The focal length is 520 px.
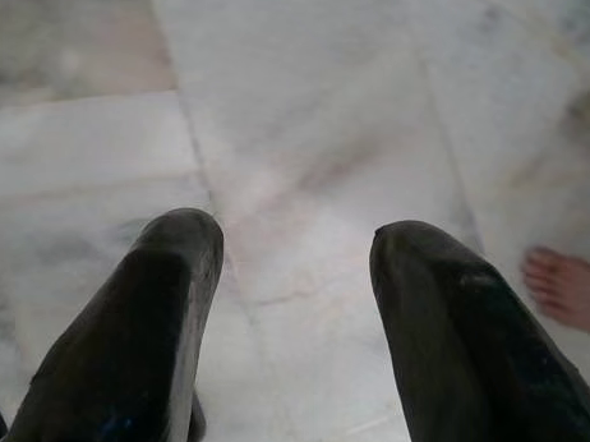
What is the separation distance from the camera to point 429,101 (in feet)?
2.39

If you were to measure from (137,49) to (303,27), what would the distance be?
22.8cm

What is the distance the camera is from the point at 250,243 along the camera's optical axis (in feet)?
2.22

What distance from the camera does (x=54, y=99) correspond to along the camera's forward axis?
659 mm

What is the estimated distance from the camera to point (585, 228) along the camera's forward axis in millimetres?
820

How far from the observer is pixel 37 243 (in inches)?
25.38

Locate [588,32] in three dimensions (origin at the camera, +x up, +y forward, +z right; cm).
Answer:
(30.7, 86.0, 47.5)

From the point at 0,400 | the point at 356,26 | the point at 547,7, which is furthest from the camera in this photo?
the point at 547,7

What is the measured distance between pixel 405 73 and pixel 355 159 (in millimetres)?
144

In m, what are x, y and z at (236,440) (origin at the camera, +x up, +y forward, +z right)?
(-0.282, 0.666, -0.076)

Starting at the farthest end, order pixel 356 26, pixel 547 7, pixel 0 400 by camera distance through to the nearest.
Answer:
pixel 547 7 → pixel 356 26 → pixel 0 400

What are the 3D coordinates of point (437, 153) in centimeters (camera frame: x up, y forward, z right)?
(9.2, 72.3, 19.5)

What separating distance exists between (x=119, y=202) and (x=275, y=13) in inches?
13.08

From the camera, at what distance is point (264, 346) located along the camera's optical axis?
0.67m

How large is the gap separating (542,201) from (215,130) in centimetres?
49.3

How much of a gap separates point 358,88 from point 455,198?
202 millimetres

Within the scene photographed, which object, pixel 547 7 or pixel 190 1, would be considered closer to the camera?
pixel 190 1

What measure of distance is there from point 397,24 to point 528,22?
0.24 meters

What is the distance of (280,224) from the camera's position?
2.241 ft

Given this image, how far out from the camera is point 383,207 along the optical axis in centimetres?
70.0

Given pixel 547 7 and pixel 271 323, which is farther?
pixel 547 7

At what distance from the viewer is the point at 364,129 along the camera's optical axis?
0.70 meters
